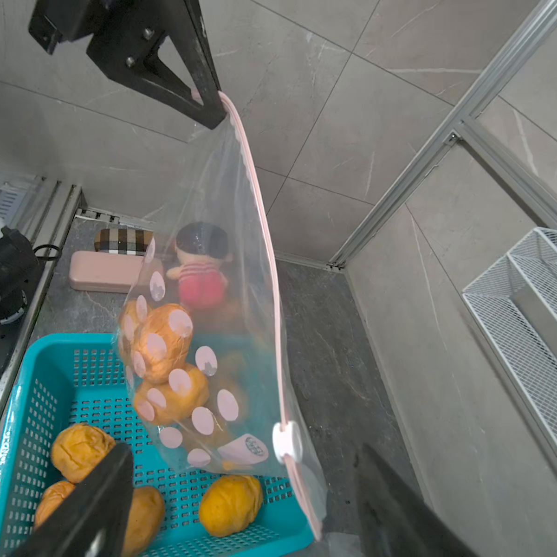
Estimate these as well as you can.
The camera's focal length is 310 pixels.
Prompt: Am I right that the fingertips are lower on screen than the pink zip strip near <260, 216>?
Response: Yes

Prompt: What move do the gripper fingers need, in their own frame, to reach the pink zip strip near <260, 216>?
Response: Right: 0.4 centimetres, then up: 4.5 centimetres, then forward: 8.8 centimetres

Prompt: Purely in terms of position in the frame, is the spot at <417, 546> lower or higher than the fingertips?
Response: Lower

